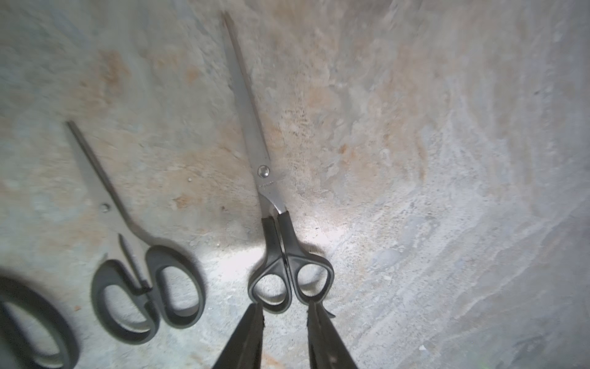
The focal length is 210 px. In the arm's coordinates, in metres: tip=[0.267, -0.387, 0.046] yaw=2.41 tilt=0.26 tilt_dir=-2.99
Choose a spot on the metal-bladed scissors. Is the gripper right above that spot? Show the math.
Metal-bladed scissors: pixel (285, 259)
Going straight down, the gripper lands at: (282, 268)
Error right in the picture: about 0.002 m
Error up in the picture: about 0.005 m
Picture right, in the arm's axes = (cos(yaw), sin(yaw)) = (cos(2.41), sin(2.41)) = (-0.744, 0.668)
Picture up, in the arm's axes = (-sin(yaw), cos(yaw)) = (-0.668, -0.744)
Move = error right * picture right + error up * picture up = 0.002 * (-0.744, 0.668) + 0.005 * (-0.668, -0.744) = (-0.005, -0.002) m
New position = tip + move = (0.267, -0.387) + (-0.005, -0.002) = (0.262, -0.389) m
Length of the move = sqrt((-0.005)^2 + (-0.002)^2) = 0.005 m
Lined up (within 0.02 m)? 0.005 < 0.02, so yes
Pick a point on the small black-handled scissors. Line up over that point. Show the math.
Small black-handled scissors: pixel (138, 277)
Going straight down, the gripper lands at: (282, 268)
Error right in the picture: about -0.078 m
Error up in the picture: about 0.002 m
Picture right, in the arm's axes = (cos(yaw), sin(yaw)) = (cos(2.41), sin(2.41)) = (-0.744, 0.668)
Picture up, in the arm's axes = (-sin(yaw), cos(yaw)) = (-0.668, -0.744)
Move = error right * picture right + error up * picture up = -0.078 * (-0.744, 0.668) + 0.002 * (-0.668, -0.744) = (0.057, -0.054) m
New position = tip + move = (0.267, -0.387) + (0.057, -0.054) = (0.324, -0.441) m
Length of the move = sqrt(0.057^2 + (-0.054)^2) = 0.079 m
Already lined up (within 0.02 m)? 0.079 >= 0.02, so no
